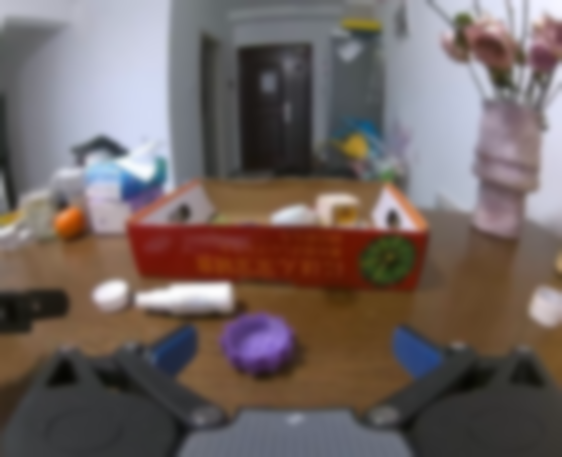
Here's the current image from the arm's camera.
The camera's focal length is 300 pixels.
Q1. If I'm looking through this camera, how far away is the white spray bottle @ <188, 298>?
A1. It's roughly 0.255 meters from the lens.

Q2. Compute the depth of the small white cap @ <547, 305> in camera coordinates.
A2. About 0.208 meters.

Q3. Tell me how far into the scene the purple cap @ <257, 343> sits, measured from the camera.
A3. 0.224 meters from the camera.

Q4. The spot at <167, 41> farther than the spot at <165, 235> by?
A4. The spot at <167, 41> is 1.927 meters farther back.

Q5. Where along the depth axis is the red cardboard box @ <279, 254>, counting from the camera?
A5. Roughly 0.294 meters from the viewpoint.

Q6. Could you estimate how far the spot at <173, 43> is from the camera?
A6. Somewhere near 2.362 meters.

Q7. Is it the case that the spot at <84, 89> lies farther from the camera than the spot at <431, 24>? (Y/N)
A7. Y

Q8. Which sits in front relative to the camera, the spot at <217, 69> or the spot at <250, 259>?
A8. The spot at <250, 259> is closest.

